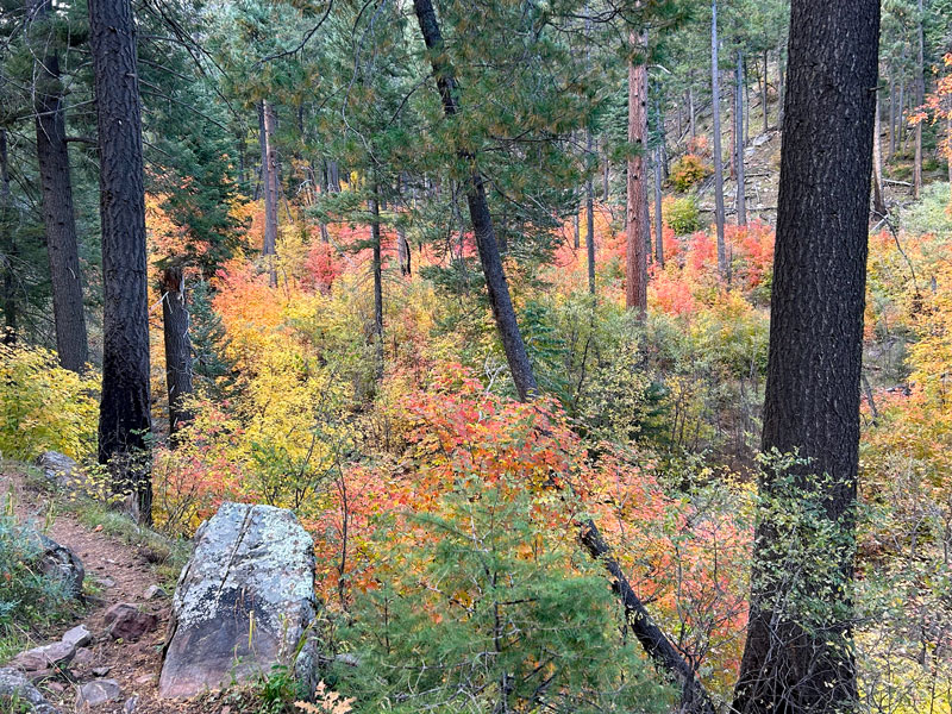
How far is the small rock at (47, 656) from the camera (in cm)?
259.2
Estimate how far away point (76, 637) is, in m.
2.848
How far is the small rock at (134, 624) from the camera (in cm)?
304.3
